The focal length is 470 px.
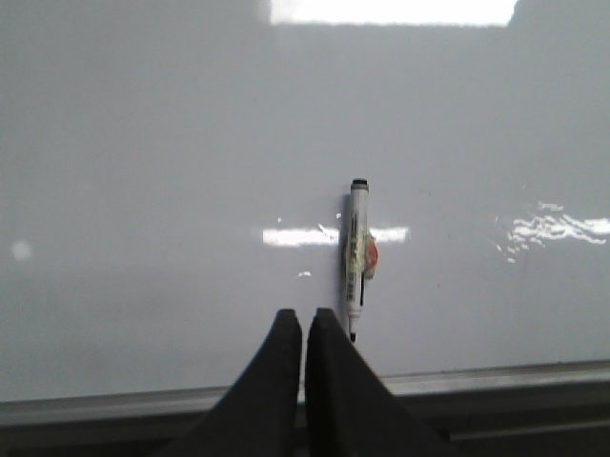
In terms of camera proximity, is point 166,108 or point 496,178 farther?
point 496,178

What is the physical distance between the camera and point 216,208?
0.399 m

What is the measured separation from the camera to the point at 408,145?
0.427 meters

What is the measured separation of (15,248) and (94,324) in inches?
3.41

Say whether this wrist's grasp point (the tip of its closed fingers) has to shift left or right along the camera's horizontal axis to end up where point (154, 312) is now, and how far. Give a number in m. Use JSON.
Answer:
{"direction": "left", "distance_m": 0.122}

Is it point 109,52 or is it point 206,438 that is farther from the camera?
point 109,52

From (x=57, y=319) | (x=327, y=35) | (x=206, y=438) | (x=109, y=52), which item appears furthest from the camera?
(x=327, y=35)

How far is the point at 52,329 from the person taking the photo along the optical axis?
37.3cm

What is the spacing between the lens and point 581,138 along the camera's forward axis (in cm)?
44.6

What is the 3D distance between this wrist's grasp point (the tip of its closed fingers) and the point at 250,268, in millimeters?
285

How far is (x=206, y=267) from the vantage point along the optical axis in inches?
15.46

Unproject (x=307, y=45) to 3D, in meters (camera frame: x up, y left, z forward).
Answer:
(0.149, -0.002, 0.428)

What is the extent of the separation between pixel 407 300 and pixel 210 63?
0.889ft

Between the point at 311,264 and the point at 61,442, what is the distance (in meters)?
0.250

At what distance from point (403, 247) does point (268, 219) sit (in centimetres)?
12.2

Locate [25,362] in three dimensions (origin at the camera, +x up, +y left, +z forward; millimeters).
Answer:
(-119, 218, 369)

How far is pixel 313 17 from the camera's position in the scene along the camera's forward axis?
0.432m

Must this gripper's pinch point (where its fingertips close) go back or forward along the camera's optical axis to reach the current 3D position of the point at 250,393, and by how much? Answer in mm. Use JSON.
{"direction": "back", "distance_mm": 40}

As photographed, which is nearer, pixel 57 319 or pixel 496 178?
pixel 57 319

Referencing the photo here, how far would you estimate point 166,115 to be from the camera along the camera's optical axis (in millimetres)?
404

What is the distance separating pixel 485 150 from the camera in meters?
0.436

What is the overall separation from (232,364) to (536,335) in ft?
0.885

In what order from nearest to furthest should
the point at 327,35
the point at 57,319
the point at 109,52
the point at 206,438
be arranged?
the point at 206,438 < the point at 57,319 < the point at 109,52 < the point at 327,35

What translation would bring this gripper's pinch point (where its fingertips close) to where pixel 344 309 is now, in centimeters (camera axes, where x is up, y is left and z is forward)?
(-5.3, -3.4, 28.8)

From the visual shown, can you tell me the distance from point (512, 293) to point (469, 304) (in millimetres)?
42

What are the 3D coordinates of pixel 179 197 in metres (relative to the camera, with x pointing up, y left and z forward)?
(0.010, 0.106, 0.397)

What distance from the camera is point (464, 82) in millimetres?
442
